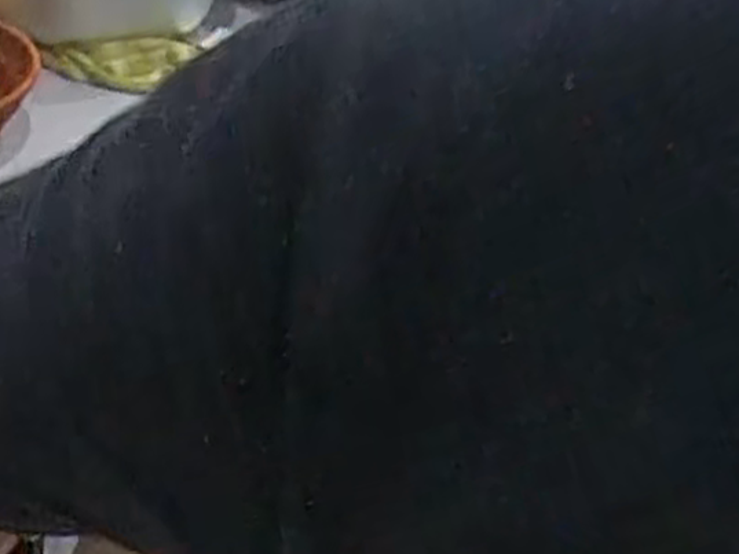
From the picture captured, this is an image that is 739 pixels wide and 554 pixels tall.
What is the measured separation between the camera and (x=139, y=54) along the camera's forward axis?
847 millimetres

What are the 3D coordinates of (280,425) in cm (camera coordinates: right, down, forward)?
(-2.6, 4.1, 30.8)

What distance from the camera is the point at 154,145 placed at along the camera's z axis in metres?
0.263

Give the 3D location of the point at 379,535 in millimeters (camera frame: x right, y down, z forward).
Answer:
(1, 72, 313)

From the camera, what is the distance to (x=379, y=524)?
31.3 centimetres

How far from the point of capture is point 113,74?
84.5 cm

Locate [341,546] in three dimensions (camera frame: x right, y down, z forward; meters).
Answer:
(-0.009, 0.076, 0.313)

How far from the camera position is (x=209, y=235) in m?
0.282

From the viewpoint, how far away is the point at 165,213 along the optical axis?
278 millimetres

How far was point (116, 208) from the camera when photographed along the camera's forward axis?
0.904ft

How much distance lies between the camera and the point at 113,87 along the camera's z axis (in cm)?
85.1

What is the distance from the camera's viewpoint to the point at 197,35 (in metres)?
0.939
